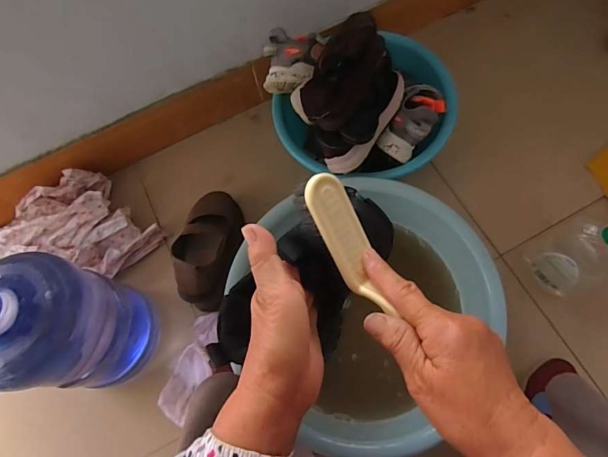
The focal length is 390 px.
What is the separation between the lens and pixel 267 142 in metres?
0.92

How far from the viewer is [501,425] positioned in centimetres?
23.4

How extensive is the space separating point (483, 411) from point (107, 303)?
654mm

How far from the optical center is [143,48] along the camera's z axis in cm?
79.5

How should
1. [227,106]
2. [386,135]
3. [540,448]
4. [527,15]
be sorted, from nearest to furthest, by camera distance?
1. [540,448]
2. [386,135]
3. [227,106]
4. [527,15]

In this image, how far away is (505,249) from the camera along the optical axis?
810mm

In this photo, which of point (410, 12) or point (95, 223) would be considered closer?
point (95, 223)

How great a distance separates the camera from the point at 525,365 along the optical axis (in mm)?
772

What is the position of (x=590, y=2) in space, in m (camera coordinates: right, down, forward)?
(0.750, -0.590, 0.996)

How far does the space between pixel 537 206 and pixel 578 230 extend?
0.22m

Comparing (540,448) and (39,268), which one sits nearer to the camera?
(540,448)

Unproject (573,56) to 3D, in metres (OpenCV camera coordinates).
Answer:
(0.741, -0.473, 1.049)

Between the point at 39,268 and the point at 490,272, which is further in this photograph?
the point at 490,272

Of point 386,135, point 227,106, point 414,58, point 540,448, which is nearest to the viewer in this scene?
point 540,448

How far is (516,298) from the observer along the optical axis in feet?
2.55

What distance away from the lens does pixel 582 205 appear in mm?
832

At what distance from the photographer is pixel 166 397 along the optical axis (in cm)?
75.3

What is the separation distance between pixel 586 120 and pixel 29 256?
134.5 cm

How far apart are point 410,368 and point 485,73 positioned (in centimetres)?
112.4

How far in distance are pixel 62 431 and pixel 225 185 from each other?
2.053 feet

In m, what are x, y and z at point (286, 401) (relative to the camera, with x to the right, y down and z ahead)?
(-0.011, 0.112, 0.256)

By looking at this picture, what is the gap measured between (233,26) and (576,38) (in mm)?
913

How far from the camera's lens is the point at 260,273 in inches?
10.88
